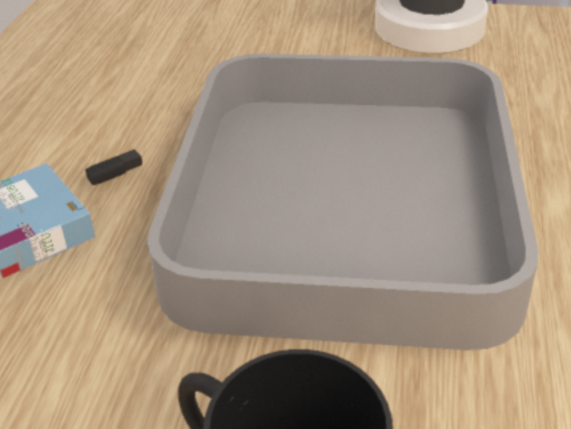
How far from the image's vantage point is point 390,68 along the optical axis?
0.719 m

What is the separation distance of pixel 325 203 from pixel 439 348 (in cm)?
16.6

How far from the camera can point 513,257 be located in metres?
0.559

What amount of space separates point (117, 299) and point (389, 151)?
272mm

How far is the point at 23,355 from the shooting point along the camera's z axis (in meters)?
0.526

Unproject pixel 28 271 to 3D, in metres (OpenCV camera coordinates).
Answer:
(-0.193, 0.042, 0.588)

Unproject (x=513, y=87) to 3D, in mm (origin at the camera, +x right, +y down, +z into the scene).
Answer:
(225, -126, 770)

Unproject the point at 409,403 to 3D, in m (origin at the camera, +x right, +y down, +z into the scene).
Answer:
(0.076, 0.115, 0.488)

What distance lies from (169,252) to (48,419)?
5.60 inches

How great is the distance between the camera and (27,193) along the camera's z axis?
0.620 m

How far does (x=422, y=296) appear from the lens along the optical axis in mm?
491

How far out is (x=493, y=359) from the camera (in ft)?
1.678

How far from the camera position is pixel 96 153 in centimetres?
70.4

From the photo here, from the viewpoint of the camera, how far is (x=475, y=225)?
0.608m

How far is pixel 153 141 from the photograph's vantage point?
0.716 meters

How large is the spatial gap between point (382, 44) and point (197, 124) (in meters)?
0.295
